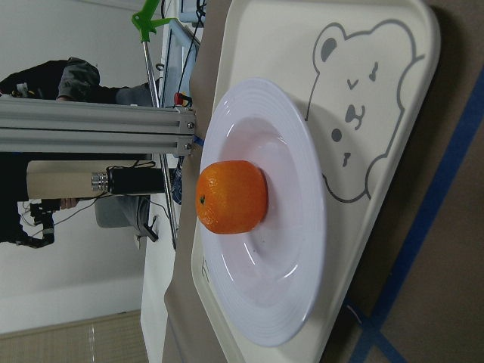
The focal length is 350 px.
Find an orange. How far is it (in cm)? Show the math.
Pixel: (231, 203)
Endpoints: (231, 160), (231, 233)
Span in the image = 233 - 160 = 73 px
Actual span ≈ 6.6 cm
Depth = focal length · actual span / span in the image = 350 · 6.6 / 73 = 31.6 cm
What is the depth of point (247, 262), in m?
0.339
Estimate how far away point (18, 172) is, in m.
1.054
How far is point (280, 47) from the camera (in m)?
0.302
